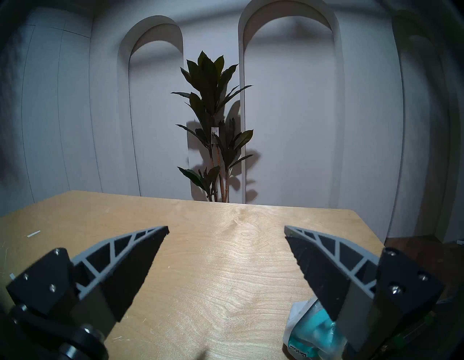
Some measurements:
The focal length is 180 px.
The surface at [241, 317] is zero centimetres above the tabletop.
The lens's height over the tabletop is twenty-two centimetres.
